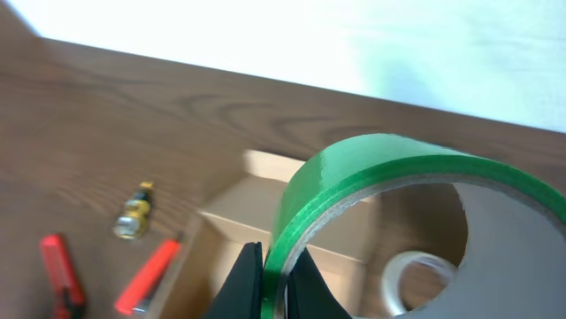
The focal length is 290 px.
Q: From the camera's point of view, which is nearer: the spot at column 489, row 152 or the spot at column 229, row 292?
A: spot at column 229, row 292
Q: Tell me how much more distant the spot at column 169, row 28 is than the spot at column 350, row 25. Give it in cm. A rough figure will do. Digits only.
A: 14
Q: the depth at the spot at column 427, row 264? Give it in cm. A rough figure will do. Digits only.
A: 37
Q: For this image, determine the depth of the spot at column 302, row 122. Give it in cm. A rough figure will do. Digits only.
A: 51
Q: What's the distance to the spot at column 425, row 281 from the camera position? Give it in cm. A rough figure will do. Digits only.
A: 37
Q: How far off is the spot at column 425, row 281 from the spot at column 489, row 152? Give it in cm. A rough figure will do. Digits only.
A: 23
